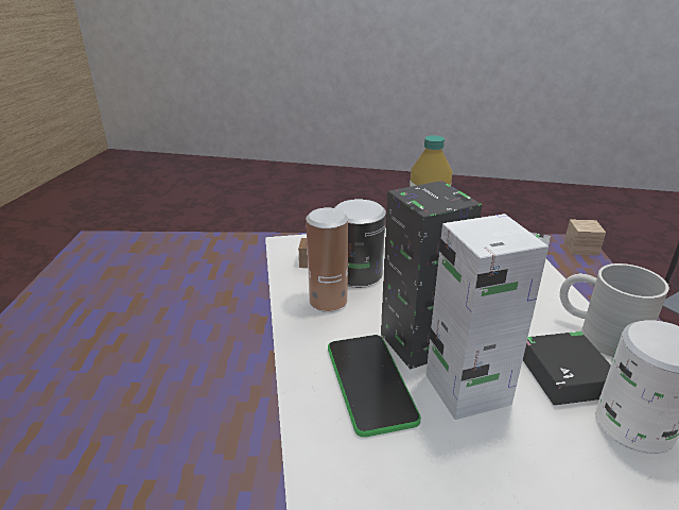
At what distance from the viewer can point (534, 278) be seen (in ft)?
1.542

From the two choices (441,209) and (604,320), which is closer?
(441,209)

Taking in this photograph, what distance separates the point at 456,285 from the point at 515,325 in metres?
0.069

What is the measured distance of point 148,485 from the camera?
474 millimetres

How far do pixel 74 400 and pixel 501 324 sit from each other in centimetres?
45.7

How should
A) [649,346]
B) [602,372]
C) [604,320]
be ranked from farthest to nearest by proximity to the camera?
1. [604,320]
2. [602,372]
3. [649,346]

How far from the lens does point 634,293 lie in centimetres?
64.3

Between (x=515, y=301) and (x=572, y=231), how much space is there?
1.393ft

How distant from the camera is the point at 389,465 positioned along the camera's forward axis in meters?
0.489

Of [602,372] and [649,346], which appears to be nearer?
[649,346]

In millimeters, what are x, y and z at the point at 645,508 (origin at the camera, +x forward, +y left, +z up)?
(451, -267, -221)

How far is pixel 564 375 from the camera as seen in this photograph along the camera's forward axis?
554mm

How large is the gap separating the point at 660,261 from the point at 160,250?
2.420m

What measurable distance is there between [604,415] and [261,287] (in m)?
0.460

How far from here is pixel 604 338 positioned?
61.7 centimetres

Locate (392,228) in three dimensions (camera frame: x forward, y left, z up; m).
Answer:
(0.567, -0.058, 0.028)

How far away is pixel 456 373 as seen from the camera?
0.515m

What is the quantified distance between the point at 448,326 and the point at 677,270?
7.754ft

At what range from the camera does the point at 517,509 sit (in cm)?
45.1

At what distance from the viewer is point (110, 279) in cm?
77.1

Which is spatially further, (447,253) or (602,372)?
(602,372)

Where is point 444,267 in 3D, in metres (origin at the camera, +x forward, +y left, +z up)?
(0.506, -0.102, -0.012)

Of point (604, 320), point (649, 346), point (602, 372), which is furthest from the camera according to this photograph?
point (604, 320)
